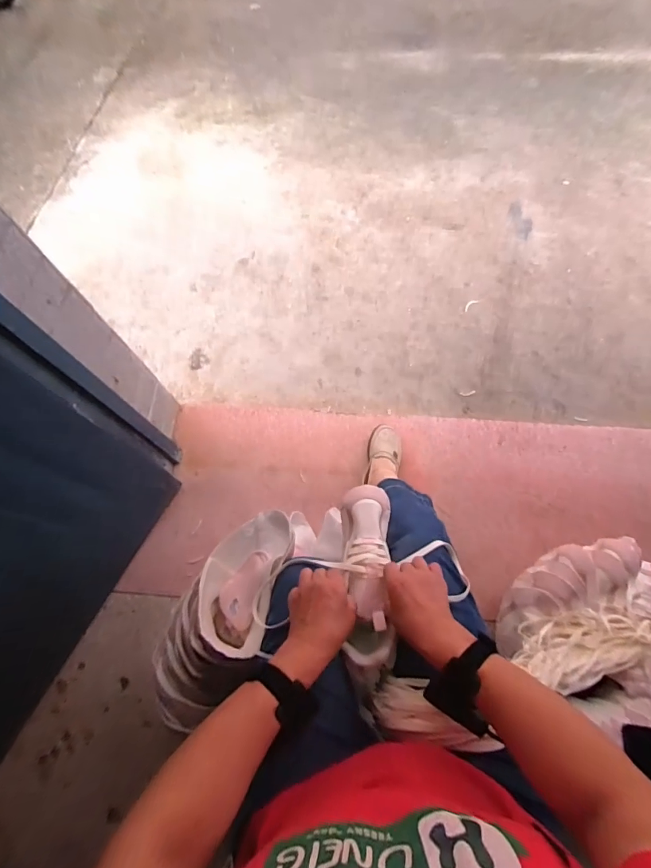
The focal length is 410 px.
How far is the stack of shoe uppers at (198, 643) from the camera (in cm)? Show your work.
Edges: (274, 510), (174, 730)
True span: about 37.6 cm
Span in the image = sqrt((274 - 174)^2 + (730 - 510)^2) = 242 px
Depth = focal length * true span / span in the image = 410 * 37.6 / 242 = 63.7 cm
